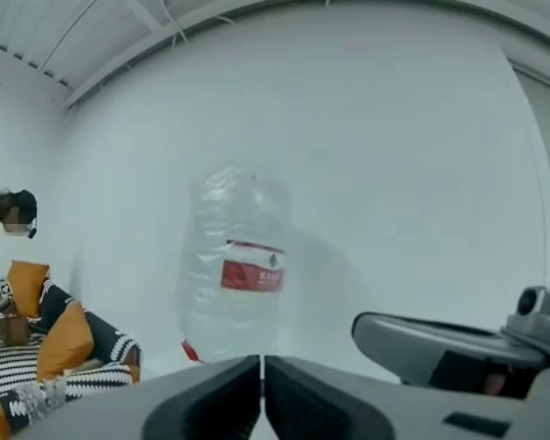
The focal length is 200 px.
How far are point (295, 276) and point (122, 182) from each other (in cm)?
113.8

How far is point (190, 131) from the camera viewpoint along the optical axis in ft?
3.194

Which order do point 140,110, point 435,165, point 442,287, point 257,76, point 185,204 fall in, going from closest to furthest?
point 442,287 → point 435,165 → point 185,204 → point 257,76 → point 140,110

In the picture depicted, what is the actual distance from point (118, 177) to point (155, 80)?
0.799m

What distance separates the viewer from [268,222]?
0.455 meters

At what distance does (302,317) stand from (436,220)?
0.522m

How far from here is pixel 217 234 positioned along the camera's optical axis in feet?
1.358

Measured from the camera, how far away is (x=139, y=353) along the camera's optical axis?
0.727m

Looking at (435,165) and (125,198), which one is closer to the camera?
(435,165)

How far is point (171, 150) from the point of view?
3.216ft

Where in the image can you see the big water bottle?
[241,265]

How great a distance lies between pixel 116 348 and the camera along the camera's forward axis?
0.691 m

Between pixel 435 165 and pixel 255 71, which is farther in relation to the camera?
pixel 255 71

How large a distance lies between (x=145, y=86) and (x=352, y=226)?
1.752 metres

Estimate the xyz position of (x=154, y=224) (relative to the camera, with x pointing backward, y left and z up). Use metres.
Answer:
(-0.885, 0.567, -0.008)

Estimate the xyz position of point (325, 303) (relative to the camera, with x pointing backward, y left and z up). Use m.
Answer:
(-0.582, -0.156, -0.251)

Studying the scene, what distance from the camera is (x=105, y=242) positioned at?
990mm

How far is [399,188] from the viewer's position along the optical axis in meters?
0.616
